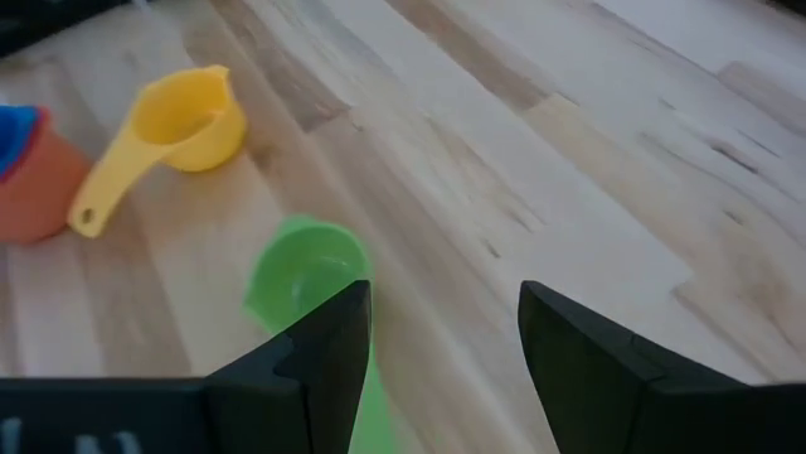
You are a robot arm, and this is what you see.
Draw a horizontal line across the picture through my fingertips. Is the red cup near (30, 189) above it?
Yes.

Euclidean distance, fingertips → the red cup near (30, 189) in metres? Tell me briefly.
Roughly 0.287 m.

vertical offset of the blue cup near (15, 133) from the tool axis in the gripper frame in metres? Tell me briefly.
Approximately 0.024 m up.

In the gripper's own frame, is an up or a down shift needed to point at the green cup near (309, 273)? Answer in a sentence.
It's down.

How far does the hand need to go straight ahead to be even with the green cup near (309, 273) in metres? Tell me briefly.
About 0.124 m along the axis.

